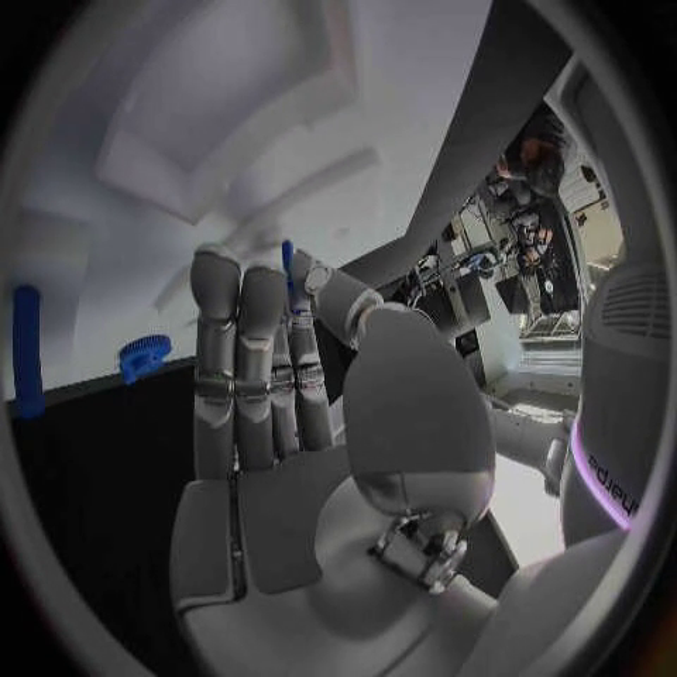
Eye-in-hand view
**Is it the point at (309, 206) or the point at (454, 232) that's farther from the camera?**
the point at (454, 232)

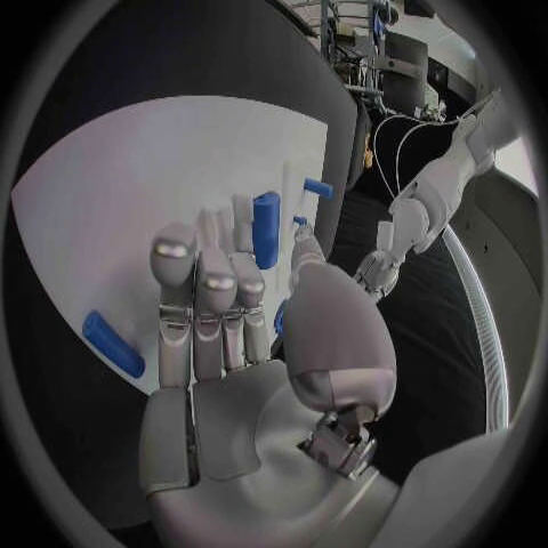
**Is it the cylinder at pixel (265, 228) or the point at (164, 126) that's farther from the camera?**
the cylinder at pixel (265, 228)

